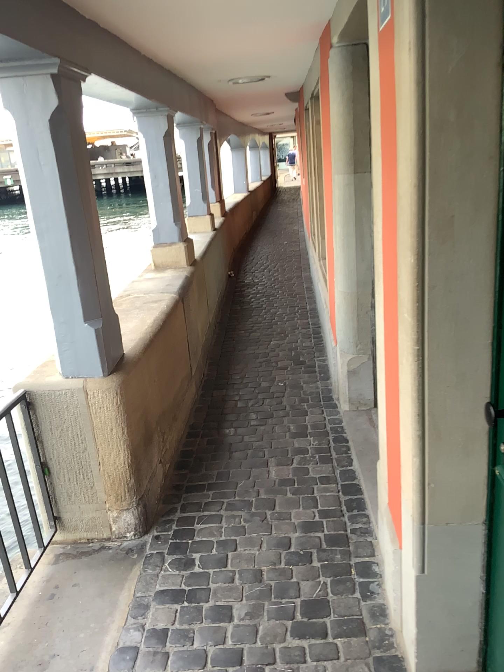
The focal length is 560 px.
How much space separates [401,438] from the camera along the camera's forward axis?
5.42 ft

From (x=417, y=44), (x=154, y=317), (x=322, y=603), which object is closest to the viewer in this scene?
(x=417, y=44)

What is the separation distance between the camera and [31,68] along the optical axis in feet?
6.04

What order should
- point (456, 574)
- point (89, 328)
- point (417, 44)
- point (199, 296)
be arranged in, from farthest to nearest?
point (199, 296), point (89, 328), point (456, 574), point (417, 44)

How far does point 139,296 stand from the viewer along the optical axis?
10.8ft

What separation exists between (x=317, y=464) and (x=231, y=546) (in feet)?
2.32

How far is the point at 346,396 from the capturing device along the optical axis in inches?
126

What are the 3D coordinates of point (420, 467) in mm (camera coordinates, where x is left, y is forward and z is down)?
(-434, 1430, 355)

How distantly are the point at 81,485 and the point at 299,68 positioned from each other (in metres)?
3.42

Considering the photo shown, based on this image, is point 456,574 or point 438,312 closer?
point 438,312

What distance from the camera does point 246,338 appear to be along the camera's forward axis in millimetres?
4758

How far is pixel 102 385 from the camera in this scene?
222 cm

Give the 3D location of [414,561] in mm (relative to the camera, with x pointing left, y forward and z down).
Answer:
(-456, 1551, 648)

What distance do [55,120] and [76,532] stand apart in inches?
66.4

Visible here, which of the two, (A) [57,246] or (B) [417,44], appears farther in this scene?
(A) [57,246]

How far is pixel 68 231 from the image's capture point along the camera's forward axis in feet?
6.76

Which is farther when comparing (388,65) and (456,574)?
(456,574)

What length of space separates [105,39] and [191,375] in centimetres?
207

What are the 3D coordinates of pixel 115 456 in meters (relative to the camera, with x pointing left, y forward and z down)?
(0.57, 2.34, 0.54)

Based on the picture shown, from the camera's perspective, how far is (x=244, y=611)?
1960 mm

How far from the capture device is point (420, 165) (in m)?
1.21

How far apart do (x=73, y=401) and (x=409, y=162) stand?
159 cm

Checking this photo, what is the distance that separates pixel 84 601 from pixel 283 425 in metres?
1.49
